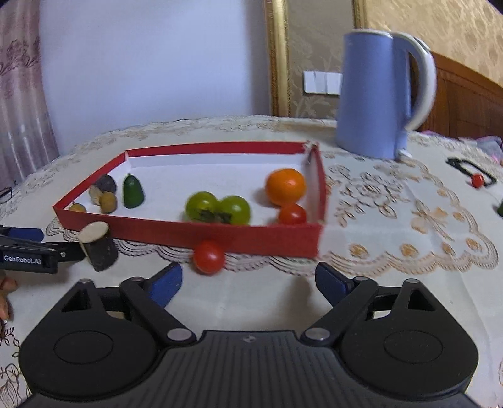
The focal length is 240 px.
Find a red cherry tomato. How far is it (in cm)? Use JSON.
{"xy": [208, 258], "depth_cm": 16.7}
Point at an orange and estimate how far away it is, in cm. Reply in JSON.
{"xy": [285, 185], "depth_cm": 22.8}
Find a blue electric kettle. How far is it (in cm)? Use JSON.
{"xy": [376, 118], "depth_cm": 32.4}
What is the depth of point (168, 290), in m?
0.109
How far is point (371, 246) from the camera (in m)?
0.188
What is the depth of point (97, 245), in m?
0.170
